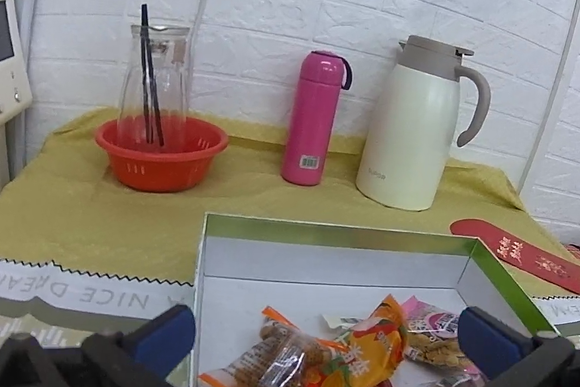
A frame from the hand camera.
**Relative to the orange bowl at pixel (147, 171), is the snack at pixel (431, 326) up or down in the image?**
down

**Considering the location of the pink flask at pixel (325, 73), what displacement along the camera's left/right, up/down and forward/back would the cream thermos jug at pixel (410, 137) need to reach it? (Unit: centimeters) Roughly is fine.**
12cm left, 9cm up, 3cm back

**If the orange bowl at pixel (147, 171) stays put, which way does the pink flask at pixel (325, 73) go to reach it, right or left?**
left

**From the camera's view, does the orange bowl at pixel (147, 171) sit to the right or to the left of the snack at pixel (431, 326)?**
left

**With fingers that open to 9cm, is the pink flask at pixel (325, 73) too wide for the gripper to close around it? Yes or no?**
no

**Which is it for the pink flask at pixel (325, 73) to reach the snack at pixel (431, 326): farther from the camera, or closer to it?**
closer

